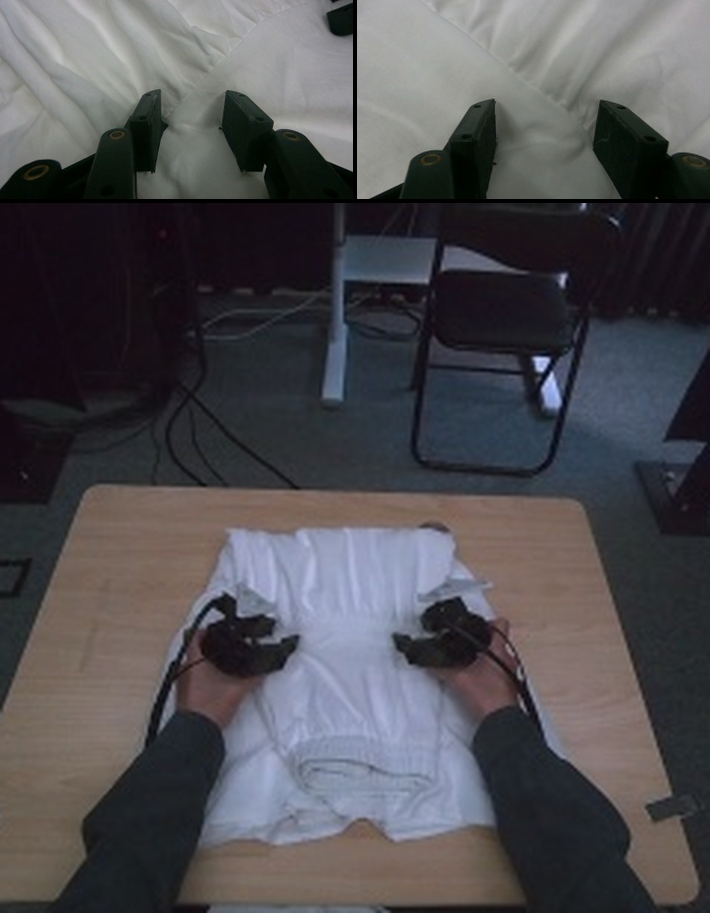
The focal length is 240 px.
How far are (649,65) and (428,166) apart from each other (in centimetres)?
10.5

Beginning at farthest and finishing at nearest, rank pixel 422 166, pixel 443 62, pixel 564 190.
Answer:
pixel 443 62 → pixel 564 190 → pixel 422 166

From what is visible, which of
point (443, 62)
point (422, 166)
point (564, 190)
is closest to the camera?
point (422, 166)

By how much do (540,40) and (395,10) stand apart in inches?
4.17

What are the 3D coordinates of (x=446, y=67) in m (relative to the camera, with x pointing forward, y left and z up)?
(0.135, 0.050, 0.019)

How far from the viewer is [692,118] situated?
0.10 meters

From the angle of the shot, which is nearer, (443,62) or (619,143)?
(619,143)

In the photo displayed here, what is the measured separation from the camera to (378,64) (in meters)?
0.14

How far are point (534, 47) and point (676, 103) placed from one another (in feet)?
0.24

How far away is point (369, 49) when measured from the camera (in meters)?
0.15

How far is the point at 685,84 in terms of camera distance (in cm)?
11.0

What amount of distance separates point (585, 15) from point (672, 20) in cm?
4.3

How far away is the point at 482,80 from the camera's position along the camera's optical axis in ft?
0.42

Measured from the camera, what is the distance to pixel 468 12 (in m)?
0.15

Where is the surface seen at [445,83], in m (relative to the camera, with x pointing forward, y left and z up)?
(0.131, 0.050, 0.009)

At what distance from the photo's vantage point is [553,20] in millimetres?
134

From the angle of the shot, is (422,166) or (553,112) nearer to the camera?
(422,166)

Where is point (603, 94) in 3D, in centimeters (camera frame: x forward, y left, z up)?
(11.6, -3.3, 0.2)

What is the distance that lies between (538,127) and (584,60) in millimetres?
41

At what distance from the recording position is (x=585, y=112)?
0.12 meters

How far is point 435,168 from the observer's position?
6.3 cm

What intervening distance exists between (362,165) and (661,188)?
0.424 ft
